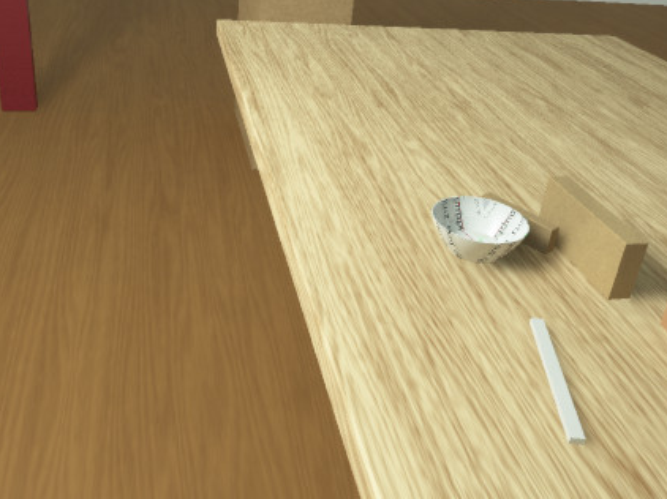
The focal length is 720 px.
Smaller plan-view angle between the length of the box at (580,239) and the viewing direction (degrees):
18
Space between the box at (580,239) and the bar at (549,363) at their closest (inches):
3.1
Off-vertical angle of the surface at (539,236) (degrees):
1
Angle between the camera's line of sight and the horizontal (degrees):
31
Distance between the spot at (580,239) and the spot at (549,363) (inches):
6.4
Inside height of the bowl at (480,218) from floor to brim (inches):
1.1
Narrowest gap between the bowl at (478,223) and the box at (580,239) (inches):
1.5
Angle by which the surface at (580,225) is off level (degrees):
90
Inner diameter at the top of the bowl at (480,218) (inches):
3.3
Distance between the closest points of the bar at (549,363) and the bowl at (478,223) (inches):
2.9
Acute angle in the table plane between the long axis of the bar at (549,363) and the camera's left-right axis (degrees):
87
